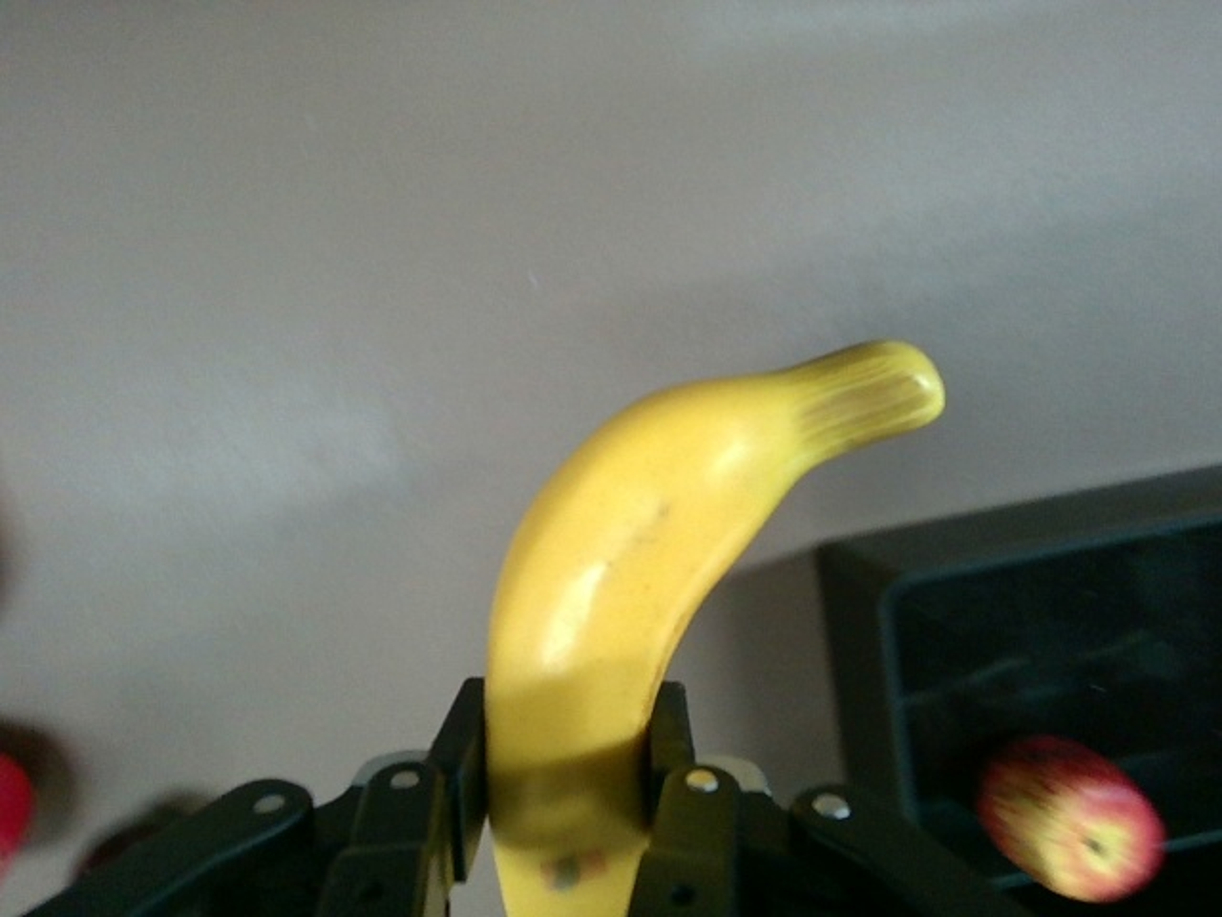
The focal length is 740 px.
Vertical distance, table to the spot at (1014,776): 4 centimeters
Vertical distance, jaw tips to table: 22 centimeters
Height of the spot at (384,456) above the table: 0 centimeters
